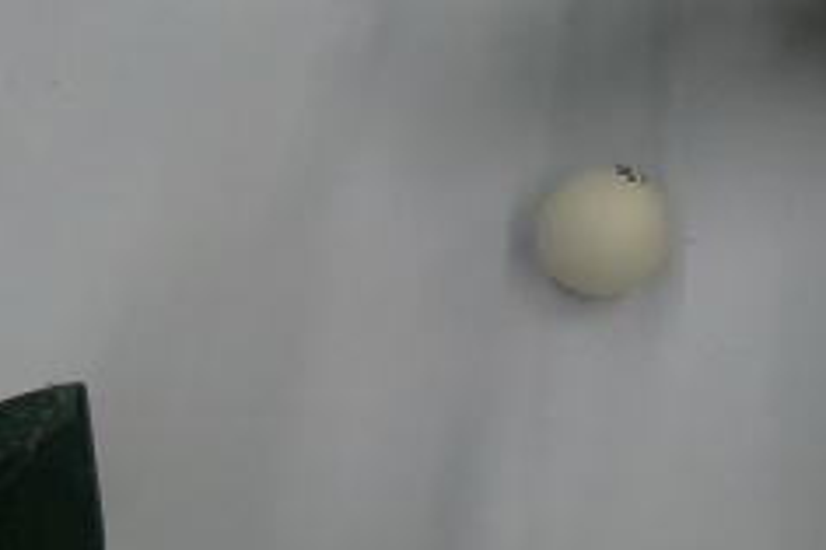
Ignore everything else; how wide is the white ball?
A: 6.6 cm
B: 3.7 cm
B: 3.7 cm
Depth to the white ball, please.
A: 22.1 cm
B: 53.1 cm
C: 34.3 cm
D: 14.3 cm
A: 22.1 cm
